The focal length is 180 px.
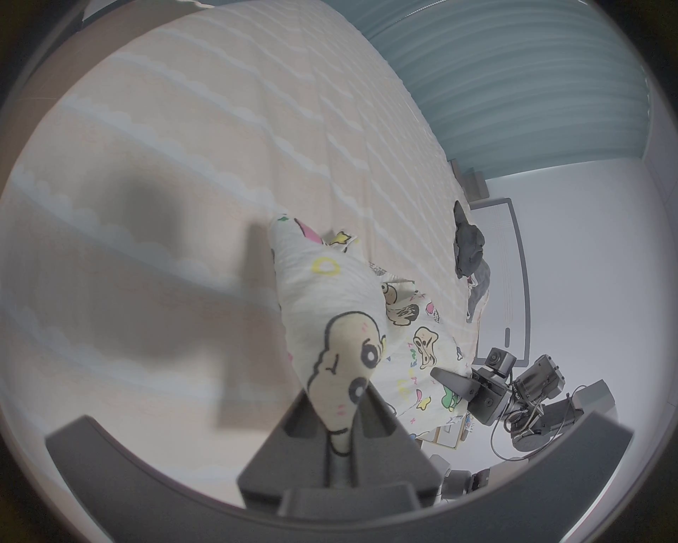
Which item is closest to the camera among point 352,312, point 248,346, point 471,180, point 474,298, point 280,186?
point 352,312

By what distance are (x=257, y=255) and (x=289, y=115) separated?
0.578 ft

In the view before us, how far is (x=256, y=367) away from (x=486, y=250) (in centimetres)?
187.3

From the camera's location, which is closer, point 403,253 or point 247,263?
point 247,263

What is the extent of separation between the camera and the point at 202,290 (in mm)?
111

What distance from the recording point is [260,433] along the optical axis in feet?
0.39

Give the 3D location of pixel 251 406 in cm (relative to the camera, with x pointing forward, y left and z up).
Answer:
(12.0, 7.1, -11.0)

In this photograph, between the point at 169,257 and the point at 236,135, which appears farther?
the point at 236,135

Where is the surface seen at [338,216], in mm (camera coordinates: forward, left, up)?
(214, 1, 65)

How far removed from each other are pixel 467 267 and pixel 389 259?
63.2 centimetres

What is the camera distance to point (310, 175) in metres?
0.19

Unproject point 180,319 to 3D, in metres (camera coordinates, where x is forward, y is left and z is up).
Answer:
(0.097, 0.106, -0.032)

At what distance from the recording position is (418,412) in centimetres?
15.3

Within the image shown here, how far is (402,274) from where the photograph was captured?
1.048 ft

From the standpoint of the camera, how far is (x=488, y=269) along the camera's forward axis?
3.118 ft

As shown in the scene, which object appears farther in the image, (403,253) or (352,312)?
(403,253)

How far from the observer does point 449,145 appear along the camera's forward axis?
1.27 metres

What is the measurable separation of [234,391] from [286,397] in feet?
0.16

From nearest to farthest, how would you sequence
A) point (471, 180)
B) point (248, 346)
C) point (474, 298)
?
point (248, 346) → point (474, 298) → point (471, 180)

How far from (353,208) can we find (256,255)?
146mm

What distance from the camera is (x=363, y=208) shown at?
0.25 m

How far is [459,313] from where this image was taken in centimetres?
70.7

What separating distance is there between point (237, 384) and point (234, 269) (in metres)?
0.09
